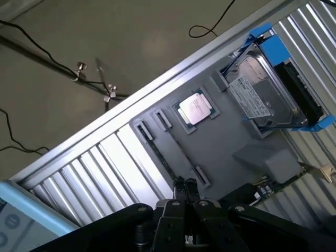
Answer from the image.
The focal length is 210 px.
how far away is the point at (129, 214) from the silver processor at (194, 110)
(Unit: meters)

~0.257 meters

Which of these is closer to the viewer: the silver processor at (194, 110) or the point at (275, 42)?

the point at (275, 42)

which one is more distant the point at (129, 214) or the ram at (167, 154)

the ram at (167, 154)

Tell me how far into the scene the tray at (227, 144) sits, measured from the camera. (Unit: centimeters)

~34.8 centimeters

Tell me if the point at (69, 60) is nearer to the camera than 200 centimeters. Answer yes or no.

yes

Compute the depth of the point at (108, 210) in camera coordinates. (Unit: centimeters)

~35.5 centimeters

